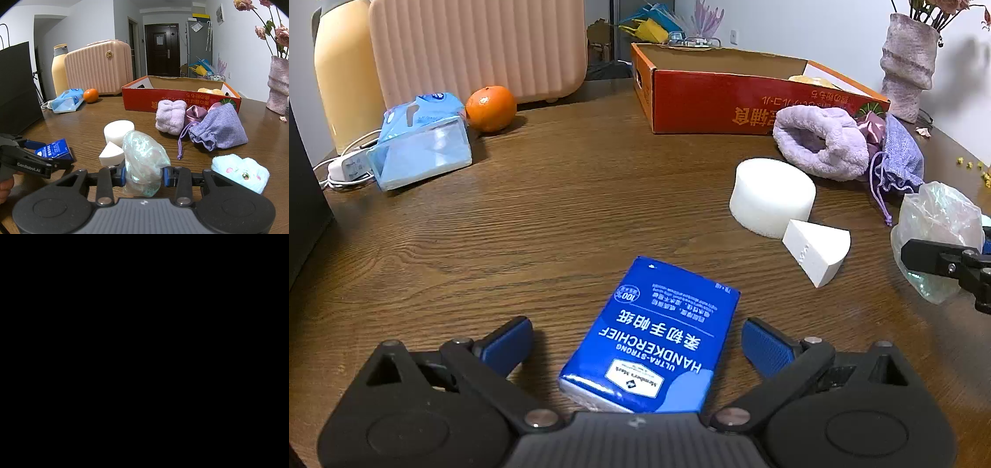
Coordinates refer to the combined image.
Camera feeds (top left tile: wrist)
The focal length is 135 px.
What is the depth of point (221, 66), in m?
1.749
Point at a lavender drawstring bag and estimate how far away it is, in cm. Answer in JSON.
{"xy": [219, 126], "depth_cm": 20.4}
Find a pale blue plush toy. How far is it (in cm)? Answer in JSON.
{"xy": [241, 173], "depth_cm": 12.3}
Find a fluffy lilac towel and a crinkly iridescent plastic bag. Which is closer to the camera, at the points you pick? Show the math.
Fluffy lilac towel: at (170, 117), depth ≈ 24.1 cm
Crinkly iridescent plastic bag: at (144, 158), depth ≈ 10.8 cm
Comparison: 10.8 < 24.1
Closer to the camera: crinkly iridescent plastic bag
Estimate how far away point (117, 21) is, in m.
2.103
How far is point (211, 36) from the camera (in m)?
2.058
